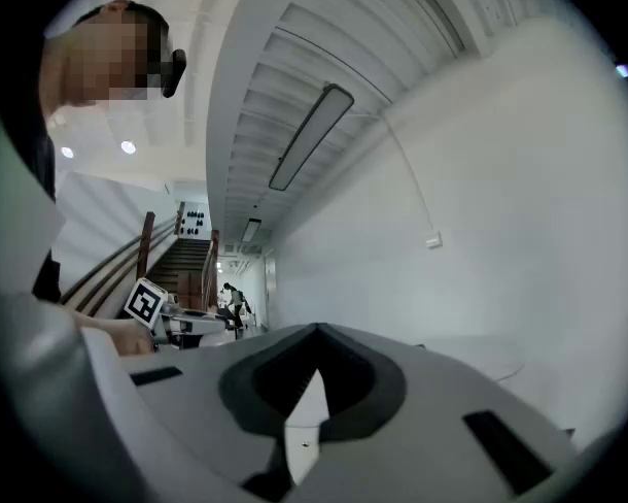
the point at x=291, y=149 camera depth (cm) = 113.7
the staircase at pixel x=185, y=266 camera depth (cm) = 301.0
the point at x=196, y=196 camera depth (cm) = 439.9
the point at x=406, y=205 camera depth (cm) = 96.4
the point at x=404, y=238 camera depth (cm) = 97.9
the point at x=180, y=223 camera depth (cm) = 387.3
